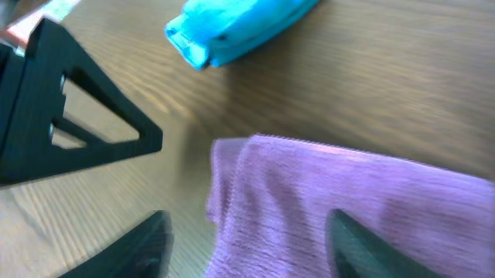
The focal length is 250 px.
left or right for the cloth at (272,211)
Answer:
right
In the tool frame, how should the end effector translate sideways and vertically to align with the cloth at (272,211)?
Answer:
0.6 inches to the right and 1.1 inches down
